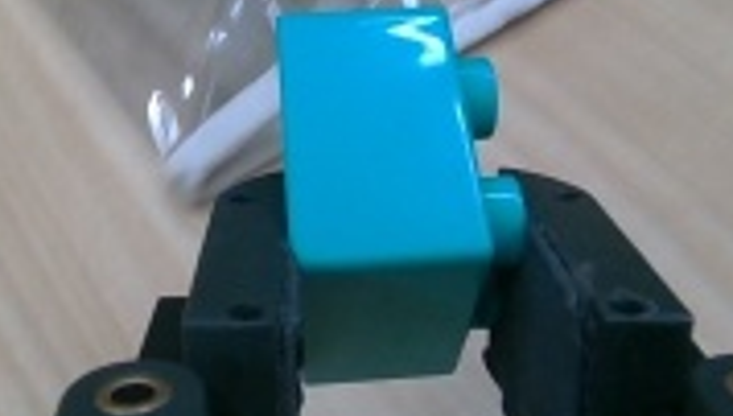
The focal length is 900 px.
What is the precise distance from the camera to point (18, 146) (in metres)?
0.20

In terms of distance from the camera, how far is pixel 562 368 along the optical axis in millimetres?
79

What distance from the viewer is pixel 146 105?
0.672 feet

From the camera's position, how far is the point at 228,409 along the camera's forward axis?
7.3cm

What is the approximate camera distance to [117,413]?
2.60 inches

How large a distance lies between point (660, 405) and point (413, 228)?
0.089ft

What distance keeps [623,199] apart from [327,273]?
0.13 meters

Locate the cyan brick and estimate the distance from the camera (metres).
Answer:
(380, 183), 0.089 metres

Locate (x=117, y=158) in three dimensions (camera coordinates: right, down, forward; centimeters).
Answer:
(-5.5, -1.1, 19.5)

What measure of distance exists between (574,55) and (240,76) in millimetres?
84

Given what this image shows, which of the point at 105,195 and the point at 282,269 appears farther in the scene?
the point at 105,195

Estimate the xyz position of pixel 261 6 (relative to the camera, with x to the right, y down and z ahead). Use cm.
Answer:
(-2.7, -5.2, 22.7)

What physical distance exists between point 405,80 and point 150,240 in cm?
10.3

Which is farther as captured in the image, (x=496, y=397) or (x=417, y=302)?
(x=496, y=397)

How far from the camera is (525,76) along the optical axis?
221 millimetres

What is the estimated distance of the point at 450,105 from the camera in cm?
9.4

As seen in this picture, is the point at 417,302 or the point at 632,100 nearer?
the point at 417,302

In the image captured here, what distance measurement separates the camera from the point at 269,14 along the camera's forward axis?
0.23m
